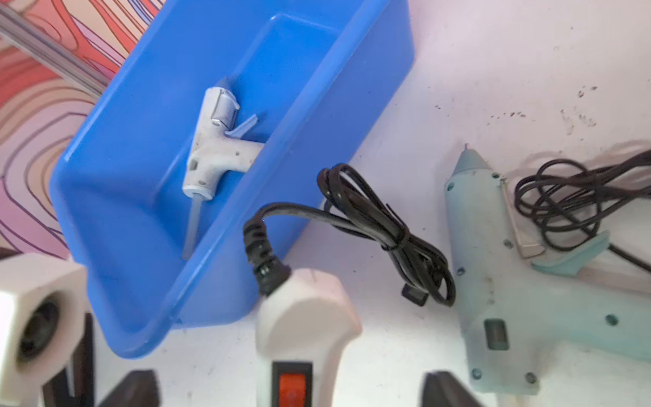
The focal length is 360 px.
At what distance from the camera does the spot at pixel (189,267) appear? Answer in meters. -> Looks like 0.262 m.
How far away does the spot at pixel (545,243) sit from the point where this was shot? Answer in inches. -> I'd estimate 11.1 in.
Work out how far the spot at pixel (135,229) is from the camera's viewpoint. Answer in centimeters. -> That's 42.6 cm.
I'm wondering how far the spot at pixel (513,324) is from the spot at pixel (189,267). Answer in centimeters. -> roughly 22.2 cm
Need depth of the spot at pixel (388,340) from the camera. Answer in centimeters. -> Roughly 30.7 cm.
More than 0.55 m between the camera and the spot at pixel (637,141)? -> nope
